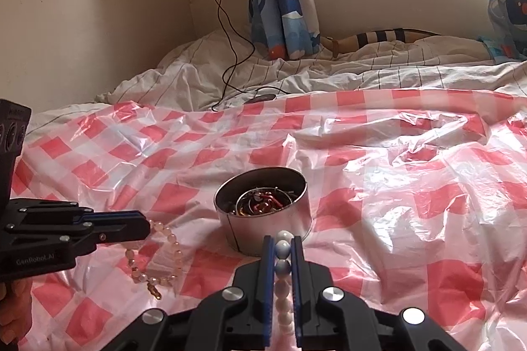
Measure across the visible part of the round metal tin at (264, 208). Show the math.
Real size ≈ 8.9 cm
Opposite edges: (222, 225), (307, 193)
Size in pixels = √((307 - 222)² + (225 - 193)²) = 91 px
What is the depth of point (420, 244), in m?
0.194
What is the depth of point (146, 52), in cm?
84.3
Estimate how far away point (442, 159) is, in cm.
31.1
